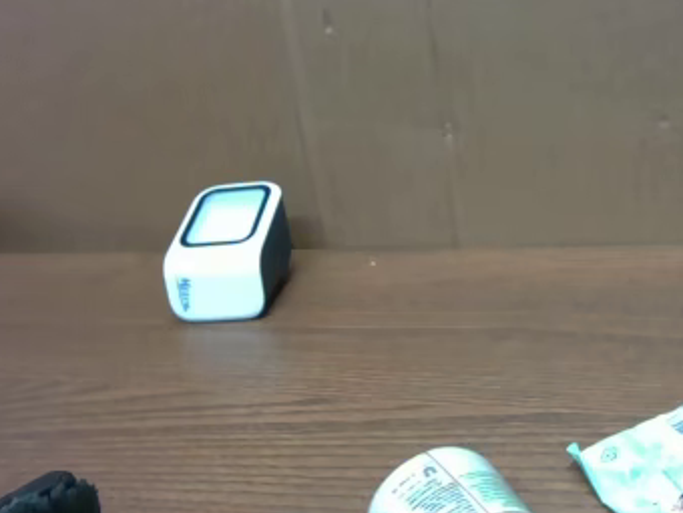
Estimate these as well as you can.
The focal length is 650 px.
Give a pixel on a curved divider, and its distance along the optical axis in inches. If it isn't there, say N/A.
N/A

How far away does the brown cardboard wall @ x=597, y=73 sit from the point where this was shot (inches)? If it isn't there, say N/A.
20.9 inches

